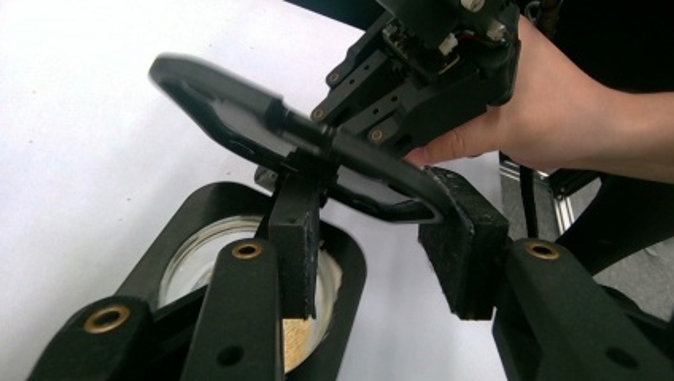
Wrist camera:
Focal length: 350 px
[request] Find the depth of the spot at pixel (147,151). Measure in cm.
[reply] The camera is 22.5 cm from the spot at pixel (147,151).
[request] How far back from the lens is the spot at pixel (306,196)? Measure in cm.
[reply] About 9.1 cm from the camera.
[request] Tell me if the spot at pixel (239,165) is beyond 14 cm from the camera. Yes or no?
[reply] Yes.
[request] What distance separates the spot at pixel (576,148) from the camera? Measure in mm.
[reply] It's roughly 184 mm from the lens.
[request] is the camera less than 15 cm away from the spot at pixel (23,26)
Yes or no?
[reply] No.
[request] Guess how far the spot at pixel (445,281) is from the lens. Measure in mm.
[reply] It's roughly 91 mm from the lens.
